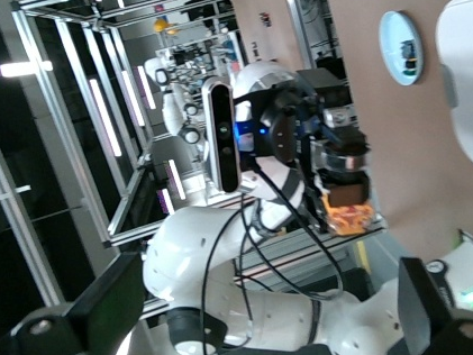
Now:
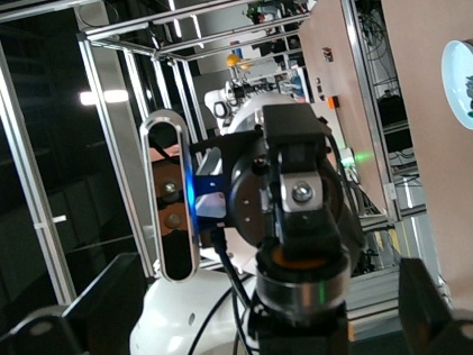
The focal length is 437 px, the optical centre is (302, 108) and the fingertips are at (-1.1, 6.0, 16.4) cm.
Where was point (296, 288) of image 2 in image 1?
[346, 159]
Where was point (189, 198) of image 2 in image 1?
[236, 136]
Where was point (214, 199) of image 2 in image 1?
[244, 138]
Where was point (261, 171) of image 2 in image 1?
[290, 113]
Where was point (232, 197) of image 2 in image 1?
[269, 132]
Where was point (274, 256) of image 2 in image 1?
[330, 150]
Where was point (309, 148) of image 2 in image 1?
[338, 94]
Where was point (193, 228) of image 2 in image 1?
[239, 157]
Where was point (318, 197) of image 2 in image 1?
[347, 119]
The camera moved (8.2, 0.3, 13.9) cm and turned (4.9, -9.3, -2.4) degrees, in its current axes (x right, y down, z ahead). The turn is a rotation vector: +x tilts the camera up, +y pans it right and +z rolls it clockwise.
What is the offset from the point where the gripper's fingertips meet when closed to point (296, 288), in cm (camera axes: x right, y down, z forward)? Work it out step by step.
In image 1: (346, 159)
Lens distortion: small
Corrected for the turn = (346, 159) rotated by (-4.9, 9.3, 2.4) degrees = (418, 203)
Disparity in x = 418 - 296 = 122 px
Pixels from centre = 418 - 302 = 116 px
Depth = (focal length · move right - pixels from centre · move ahead) / disparity = (437 · 8.2 - 116 · 13.9) / 122 = (3583.4 - 1612.4) / 122 = 1971 / 122 = 16.2 cm
Right of the camera = (x - centre x) · depth / focal length = (296 - 302) · 16.2 / 437 = -0.2 cm
Down from the camera = (y - centre y) · depth / focal length = (288 - 108) · 16.2 / 437 = 6.7 cm
From the fingertips = (right, down, depth) - fingertips = (-0.2, 6.7, 16.2) - (-1.1, 6.0, 16.4) = (0.9, 0.7, -0.2) cm
Would closing now pinch that exact spot? yes
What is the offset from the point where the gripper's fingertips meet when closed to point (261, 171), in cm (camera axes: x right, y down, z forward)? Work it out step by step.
In image 1: (290, 113)
Lens distortion: small
Corrected for the turn = (290, 113) rotated by (-4.9, 9.3, 2.4) degrees = (360, 152)
Disparity in x = 360 - 261 = 99 px
Pixels from centre = 360 - 302 = 58 px
Depth = (focal length · move right - pixels from centre · move ahead) / disparity = (437 · 8.2 - 58 · 13.9) / 99 = (3583.4 - 806.2) / 99 = 2777.2 / 99 = 28.1 cm
Right of the camera = (x - centre x) · depth / focal length = (261 - 302) · 28.1 / 437 = -2.6 cm
Down from the camera = (y - centre y) · depth / focal length = (171 - 108) · 28.1 / 437 = 4.1 cm
From the fingertips = (right, down, depth) - fingertips = (-2.6, 4.1, 28.1) - (-1.1, 6.0, 16.4) = (-1.5, -1.9, 11.7) cm
Would closing now pinch that exact spot? no
